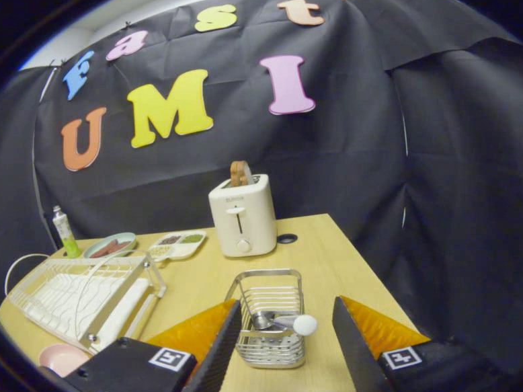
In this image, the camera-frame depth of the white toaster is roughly 40 centimetres.
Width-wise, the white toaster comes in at 12 centimetres.
